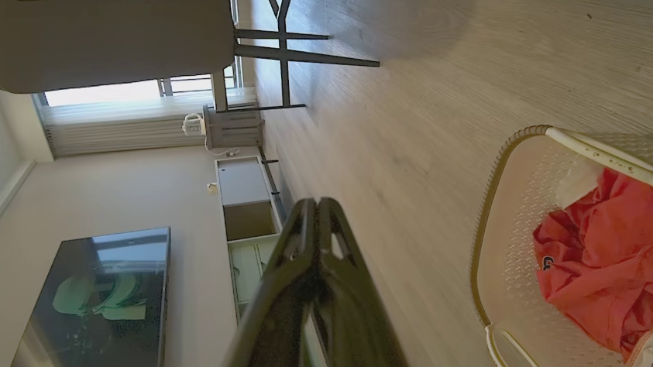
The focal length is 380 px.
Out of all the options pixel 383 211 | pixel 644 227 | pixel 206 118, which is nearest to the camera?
pixel 644 227

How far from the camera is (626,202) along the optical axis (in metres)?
0.410

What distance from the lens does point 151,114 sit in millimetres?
3353

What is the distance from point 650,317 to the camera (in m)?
0.394

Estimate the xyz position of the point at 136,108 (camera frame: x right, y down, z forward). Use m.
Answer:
(-1.739, -0.685, 3.394)

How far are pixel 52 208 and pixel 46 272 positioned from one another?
0.694m

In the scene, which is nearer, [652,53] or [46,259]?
[652,53]

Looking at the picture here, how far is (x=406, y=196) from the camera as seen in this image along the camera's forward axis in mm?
1069

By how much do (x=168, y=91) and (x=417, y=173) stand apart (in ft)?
10.046

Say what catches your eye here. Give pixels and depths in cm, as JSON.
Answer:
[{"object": "dark television", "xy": [91, 310], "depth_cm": 228.9}]

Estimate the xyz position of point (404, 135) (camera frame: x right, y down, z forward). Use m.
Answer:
(0.209, -0.131, 1.022)

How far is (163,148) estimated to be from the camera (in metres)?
3.610

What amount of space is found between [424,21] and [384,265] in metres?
0.779

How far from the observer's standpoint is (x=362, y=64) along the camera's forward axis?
108.7 centimetres

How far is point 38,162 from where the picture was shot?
349.1 centimetres

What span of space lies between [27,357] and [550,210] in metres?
2.636

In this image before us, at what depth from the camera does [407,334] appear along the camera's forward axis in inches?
47.12

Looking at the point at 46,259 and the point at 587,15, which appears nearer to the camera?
the point at 587,15
